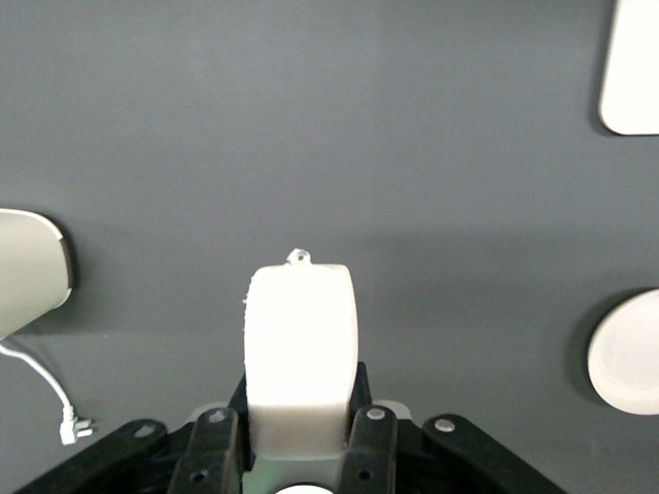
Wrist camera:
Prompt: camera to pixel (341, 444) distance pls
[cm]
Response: 14.1 centimeters from the camera.

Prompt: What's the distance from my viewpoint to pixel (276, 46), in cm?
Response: I'd say 46.0 centimeters.

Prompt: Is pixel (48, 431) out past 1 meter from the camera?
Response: no

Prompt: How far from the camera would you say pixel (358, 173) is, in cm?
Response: Looks like 50.2 centimeters.

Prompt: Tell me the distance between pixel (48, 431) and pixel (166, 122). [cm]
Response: About 51.9 centimeters.

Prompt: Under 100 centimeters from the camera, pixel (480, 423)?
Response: yes

